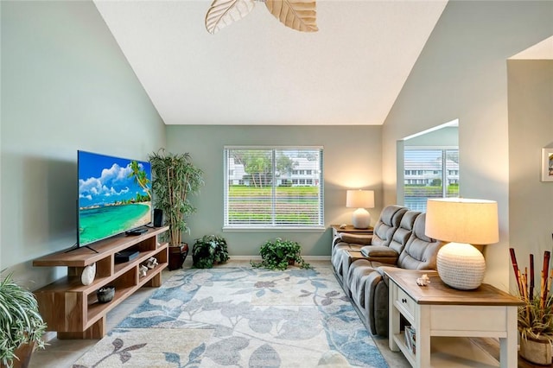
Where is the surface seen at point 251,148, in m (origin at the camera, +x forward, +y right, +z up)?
(4.73, -0.44, 0.64)

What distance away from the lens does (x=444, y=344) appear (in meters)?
2.08

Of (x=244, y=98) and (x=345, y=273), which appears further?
(x=244, y=98)

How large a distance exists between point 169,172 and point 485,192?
392cm

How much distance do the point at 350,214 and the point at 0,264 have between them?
4343 mm

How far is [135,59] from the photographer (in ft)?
11.2

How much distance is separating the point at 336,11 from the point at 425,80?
135 cm

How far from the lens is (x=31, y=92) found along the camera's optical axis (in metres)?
2.16

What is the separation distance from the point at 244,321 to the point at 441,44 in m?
3.55

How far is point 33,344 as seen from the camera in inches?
70.9

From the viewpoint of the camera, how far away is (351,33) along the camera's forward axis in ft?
10.1

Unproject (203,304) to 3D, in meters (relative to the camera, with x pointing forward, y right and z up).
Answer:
(3.00, -0.83, -1.37)

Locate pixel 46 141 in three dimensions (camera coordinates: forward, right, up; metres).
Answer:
(2.31, -2.01, 0.37)

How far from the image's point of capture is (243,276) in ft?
12.7

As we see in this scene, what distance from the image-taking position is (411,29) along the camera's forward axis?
3018mm

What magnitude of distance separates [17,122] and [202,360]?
234 cm

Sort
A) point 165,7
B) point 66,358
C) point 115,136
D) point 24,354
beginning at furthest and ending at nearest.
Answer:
point 115,136 > point 165,7 > point 66,358 > point 24,354

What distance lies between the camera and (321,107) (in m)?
4.25

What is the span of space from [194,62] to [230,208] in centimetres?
244

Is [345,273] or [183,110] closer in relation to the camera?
[345,273]

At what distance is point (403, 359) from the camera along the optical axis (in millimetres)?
2064

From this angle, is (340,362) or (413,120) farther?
(413,120)

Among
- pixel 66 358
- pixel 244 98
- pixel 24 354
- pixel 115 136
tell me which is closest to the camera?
pixel 24 354
